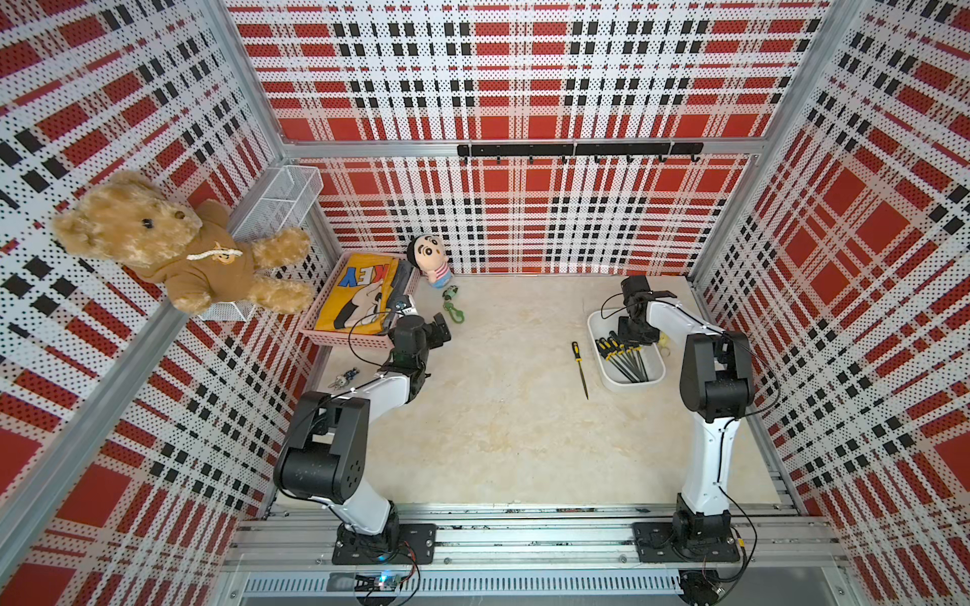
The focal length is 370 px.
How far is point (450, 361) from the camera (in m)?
1.047
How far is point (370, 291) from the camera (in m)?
1.090
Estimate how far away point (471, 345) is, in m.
1.064
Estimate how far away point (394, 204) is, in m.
1.072
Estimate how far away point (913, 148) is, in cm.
60.9
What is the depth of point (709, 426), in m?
0.596
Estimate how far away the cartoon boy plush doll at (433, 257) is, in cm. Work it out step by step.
Real span: about 17.4 cm
Edge pixels: (413, 237), (453, 277)
Span in the image = sqrt((453 - 413)^2 + (277 - 237)^2) = 57 px
Distance from the camera = focal length * real span / span in the image = 370 * 17.4 / 57 = 112.9 cm
